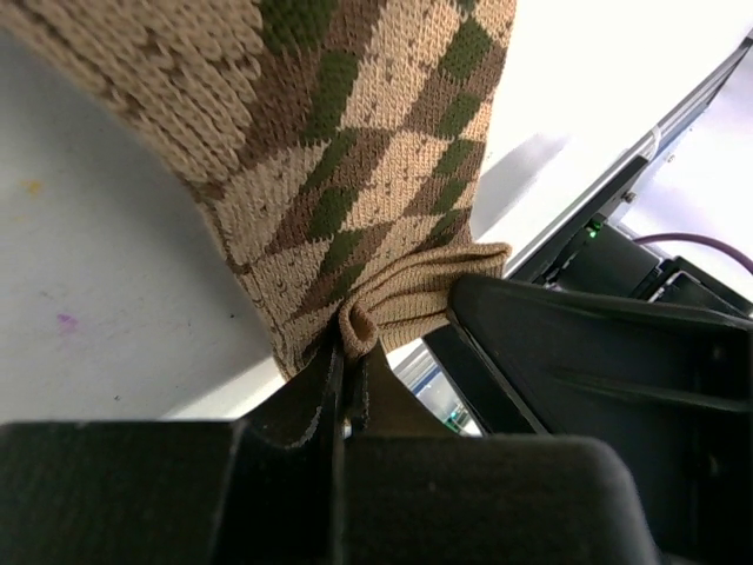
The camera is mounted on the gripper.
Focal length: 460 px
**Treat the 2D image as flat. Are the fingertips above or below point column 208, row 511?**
above

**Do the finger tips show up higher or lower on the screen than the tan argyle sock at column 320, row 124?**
lower

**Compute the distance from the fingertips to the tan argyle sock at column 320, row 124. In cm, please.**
8.6 cm

